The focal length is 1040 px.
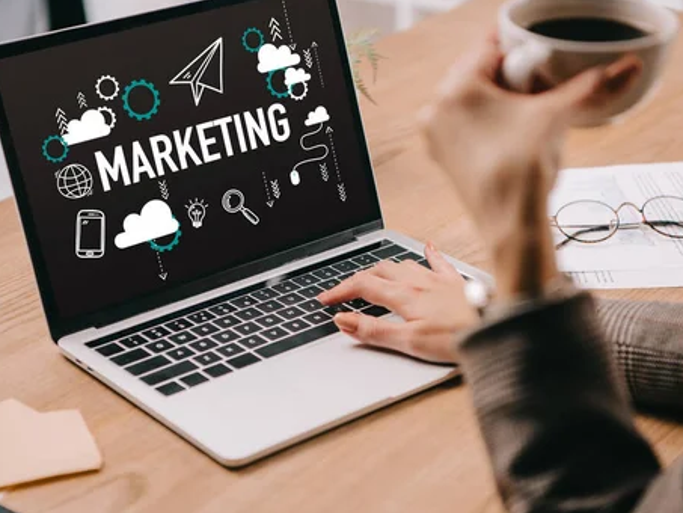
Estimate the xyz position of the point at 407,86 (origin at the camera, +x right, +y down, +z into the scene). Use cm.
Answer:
(10, -26, 161)

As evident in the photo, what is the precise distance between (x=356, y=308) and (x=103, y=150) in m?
0.29

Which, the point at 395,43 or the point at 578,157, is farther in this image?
the point at 395,43

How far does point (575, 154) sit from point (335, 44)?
1.37 feet

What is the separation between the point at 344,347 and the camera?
0.93 m

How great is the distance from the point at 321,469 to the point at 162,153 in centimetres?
39

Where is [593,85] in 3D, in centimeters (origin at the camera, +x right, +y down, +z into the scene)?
(17, -11, 70)

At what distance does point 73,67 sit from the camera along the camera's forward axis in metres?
0.98

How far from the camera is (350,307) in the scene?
997 millimetres

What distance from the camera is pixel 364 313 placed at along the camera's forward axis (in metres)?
0.99

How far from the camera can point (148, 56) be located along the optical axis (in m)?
1.02

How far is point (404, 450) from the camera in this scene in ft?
2.70

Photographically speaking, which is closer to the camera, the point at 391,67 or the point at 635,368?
the point at 635,368

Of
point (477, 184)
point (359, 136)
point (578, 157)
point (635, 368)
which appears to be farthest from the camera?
point (578, 157)

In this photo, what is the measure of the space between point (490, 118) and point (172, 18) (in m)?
0.46

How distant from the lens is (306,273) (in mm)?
1062

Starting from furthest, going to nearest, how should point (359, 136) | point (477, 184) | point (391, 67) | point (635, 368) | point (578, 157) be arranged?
point (391, 67) > point (578, 157) > point (359, 136) > point (635, 368) > point (477, 184)

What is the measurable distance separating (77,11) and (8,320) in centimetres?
295

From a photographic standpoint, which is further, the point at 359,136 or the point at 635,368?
the point at 359,136

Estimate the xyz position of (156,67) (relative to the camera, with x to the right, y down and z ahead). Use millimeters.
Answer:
(-184, -188, 1024)

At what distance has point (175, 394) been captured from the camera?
0.87 metres

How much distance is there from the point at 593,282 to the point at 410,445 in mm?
336

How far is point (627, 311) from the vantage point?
912mm
